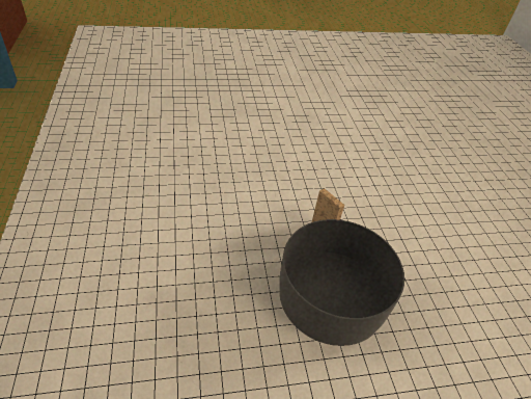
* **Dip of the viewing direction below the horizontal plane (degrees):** 44
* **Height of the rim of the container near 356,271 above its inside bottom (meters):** 0.05
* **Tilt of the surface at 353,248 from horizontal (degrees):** 86
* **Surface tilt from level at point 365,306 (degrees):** 0
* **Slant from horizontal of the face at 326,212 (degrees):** 90
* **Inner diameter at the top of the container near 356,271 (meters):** 0.11
